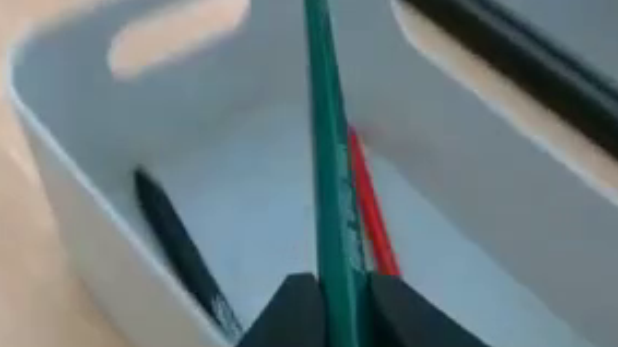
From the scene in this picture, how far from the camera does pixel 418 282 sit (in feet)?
0.835

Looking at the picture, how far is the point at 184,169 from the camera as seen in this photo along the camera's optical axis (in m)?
0.263

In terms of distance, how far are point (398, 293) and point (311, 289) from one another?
0.012 metres

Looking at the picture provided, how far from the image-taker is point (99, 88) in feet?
0.717

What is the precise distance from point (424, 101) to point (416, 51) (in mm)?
19

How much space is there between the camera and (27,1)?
0.311 meters

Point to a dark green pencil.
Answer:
[326, 160]

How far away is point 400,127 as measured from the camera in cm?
27.4

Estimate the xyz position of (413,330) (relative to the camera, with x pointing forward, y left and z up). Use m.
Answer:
(0.084, -0.012, -0.018)

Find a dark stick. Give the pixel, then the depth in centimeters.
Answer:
[188, 258], 23.2 centimeters

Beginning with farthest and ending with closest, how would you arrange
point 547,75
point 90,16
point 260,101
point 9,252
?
point 547,75 → point 260,101 → point 9,252 → point 90,16

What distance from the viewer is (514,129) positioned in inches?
9.77

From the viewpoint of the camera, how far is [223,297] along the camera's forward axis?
0.230m

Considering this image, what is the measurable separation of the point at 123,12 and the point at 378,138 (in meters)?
0.116

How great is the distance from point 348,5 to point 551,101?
4.82 inches

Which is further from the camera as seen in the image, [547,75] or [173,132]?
[547,75]

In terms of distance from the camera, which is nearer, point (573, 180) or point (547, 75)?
point (573, 180)

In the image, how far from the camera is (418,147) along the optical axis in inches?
10.72

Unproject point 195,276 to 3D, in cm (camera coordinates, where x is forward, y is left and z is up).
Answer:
(22.8, 3.7, -3.3)

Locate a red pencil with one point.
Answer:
[367, 219]
